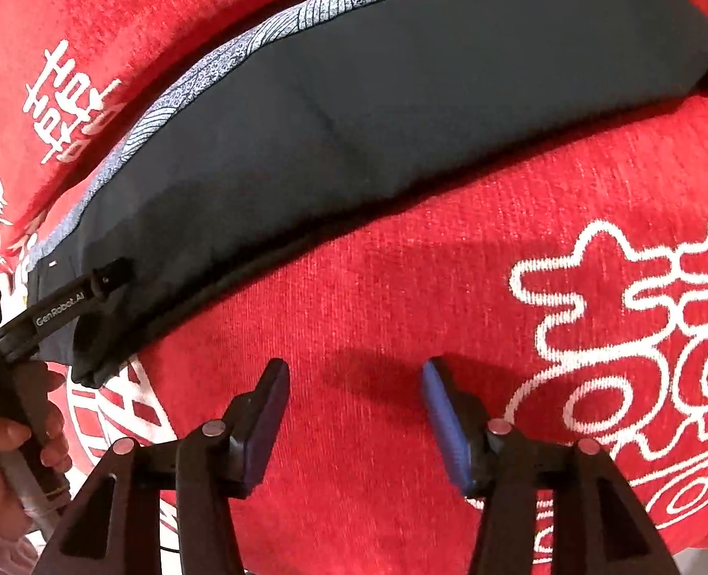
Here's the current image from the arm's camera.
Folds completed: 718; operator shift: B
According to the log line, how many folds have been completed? The log line says 718 folds have been completed.
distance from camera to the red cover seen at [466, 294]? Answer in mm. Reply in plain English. From where the picture was taken, the red cover seen at [466, 294] is about 125 millimetres away.
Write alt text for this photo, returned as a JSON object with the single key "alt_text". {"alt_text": "Black cloth item with a patterned grey edge lying on red fabric with white designs, seen above two dark gripper fingers."}
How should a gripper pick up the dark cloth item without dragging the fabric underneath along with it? Pinch only a fold or edge of the dark cloth and lift it straight up before moving it sideways.
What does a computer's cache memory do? It keeps frequently used data close to the processor so it can be reached quickly.
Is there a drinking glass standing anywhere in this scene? No, there isn't one.
